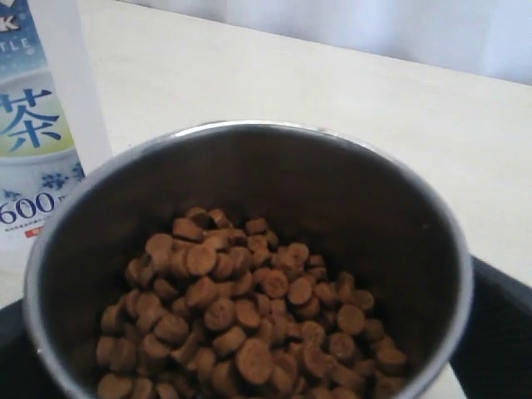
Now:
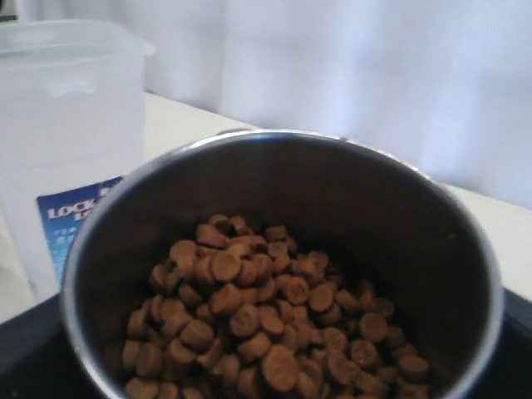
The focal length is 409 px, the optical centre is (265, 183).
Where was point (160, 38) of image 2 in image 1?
out of view
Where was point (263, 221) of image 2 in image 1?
moved
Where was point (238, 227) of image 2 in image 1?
moved
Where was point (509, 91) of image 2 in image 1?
out of view
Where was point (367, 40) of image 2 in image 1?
out of view
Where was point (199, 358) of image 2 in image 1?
on the gripper
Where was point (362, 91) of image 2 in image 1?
out of view
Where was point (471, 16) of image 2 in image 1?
out of view
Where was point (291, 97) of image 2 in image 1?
out of view
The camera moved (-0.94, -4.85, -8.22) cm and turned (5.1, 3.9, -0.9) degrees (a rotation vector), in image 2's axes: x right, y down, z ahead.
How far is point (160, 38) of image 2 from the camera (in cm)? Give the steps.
Match in image 1: out of view, so can't triangulate
Estimated depth ≈ 57.7 cm
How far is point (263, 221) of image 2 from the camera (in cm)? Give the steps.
Match in image 1: it moved, so can't triangulate
Estimated depth ≈ 13.4 cm
